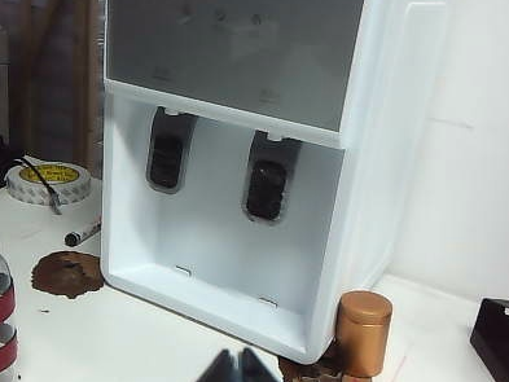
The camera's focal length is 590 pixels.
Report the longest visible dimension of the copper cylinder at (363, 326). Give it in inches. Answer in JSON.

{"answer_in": 3.1}

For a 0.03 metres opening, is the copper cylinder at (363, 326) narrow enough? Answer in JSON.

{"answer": false}

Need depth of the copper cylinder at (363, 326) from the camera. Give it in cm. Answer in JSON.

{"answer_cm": 51.8}

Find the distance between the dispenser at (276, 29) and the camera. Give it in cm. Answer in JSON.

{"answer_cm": 43.7}

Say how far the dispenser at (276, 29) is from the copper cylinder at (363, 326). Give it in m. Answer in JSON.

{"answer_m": 0.264}

